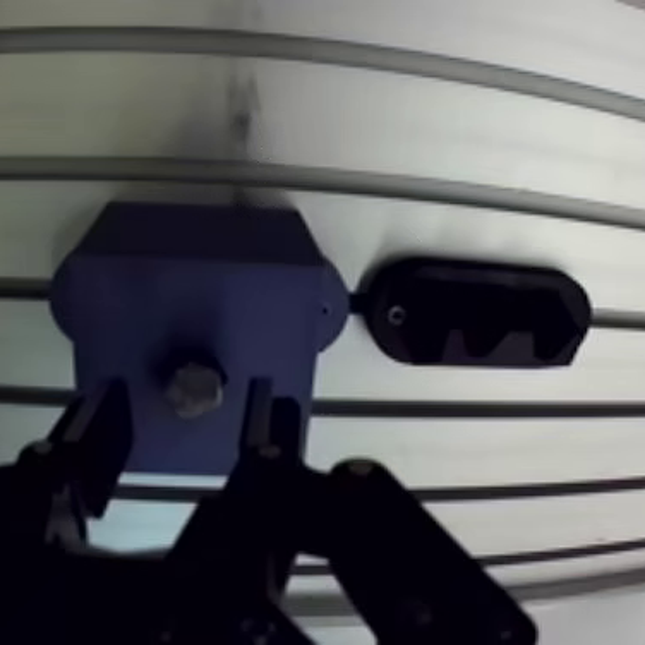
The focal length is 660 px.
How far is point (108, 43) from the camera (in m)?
0.222
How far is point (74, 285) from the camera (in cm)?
18.1
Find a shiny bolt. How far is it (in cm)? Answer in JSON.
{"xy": [194, 393], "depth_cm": 19.1}
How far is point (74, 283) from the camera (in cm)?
18.1
